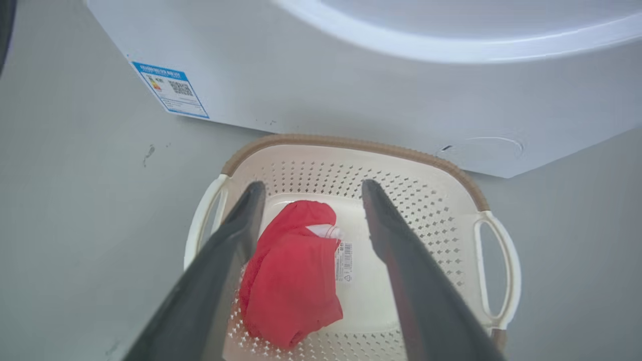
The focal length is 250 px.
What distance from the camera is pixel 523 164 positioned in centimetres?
38.1

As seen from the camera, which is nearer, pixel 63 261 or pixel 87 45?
pixel 63 261

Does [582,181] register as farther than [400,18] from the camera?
Yes

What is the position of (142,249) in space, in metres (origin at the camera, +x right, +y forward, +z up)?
(-0.269, 0.373, -0.115)

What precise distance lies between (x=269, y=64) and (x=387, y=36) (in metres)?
0.13

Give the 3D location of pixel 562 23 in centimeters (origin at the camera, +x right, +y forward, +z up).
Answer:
(20.3, 19.4, 12.7)

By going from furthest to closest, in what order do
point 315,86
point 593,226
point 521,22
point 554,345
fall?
point 593,226 → point 554,345 → point 315,86 → point 521,22

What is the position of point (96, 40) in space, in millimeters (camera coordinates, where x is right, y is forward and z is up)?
(-447, 477, 270)

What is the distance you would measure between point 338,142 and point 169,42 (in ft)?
0.71

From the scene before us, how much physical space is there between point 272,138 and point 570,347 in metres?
0.57

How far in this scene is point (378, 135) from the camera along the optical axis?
0.37m

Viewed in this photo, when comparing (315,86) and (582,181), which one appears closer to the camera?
(315,86)

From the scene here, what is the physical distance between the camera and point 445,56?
230mm

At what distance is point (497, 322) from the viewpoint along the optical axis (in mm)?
230

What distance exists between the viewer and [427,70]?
0.804ft

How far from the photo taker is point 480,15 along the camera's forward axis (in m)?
0.20

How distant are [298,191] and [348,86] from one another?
0.18 meters

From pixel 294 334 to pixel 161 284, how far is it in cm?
23.0

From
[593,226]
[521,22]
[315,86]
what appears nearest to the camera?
[521,22]

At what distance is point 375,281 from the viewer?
37.6cm

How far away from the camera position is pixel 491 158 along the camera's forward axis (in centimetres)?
37.9

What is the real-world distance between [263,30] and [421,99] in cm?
18.6

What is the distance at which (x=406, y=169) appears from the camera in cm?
31.3
